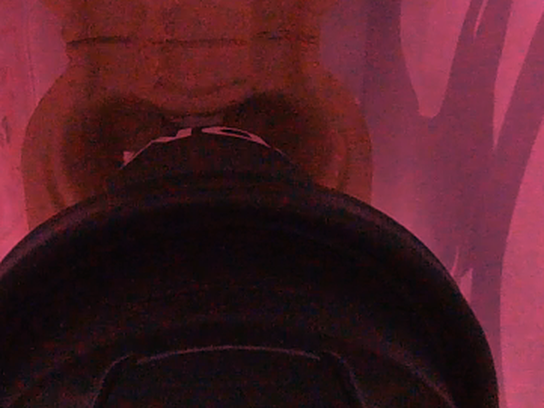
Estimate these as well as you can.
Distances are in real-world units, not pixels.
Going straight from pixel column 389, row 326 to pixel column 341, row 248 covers 0.5 inches.
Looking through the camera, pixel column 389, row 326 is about 3.1 inches away.
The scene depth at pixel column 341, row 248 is 3.3 inches.
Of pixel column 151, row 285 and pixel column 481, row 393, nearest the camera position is pixel column 151, row 285.
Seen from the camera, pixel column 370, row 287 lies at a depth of 3.2 inches.
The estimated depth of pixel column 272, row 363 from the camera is 2.7 inches.
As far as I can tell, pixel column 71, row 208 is 3.2 inches from the camera.
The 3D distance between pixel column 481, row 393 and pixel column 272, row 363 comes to 1.8 inches.
